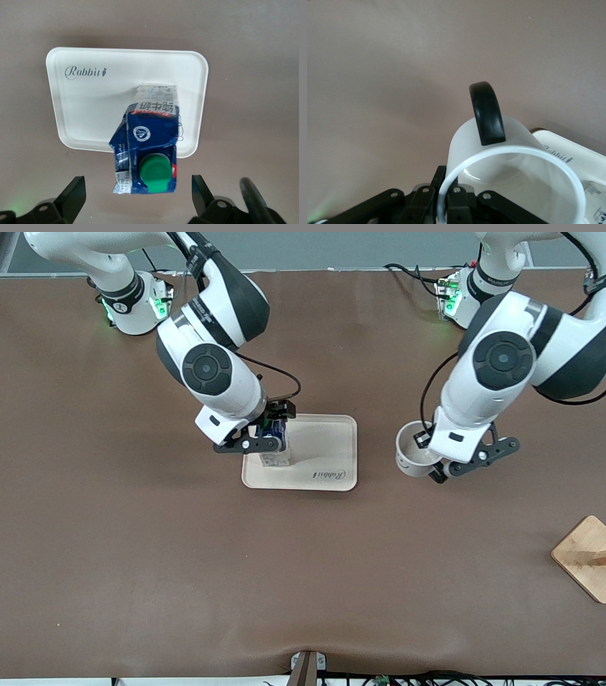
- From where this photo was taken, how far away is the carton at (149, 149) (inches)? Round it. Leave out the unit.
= 7
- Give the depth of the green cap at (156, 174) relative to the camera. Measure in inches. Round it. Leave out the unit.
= 7
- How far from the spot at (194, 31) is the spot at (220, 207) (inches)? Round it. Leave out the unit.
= 11
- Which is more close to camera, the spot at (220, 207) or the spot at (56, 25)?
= spot at (220, 207)
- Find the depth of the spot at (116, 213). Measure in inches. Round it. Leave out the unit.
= 19
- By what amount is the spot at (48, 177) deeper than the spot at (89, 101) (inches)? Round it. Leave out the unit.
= 4
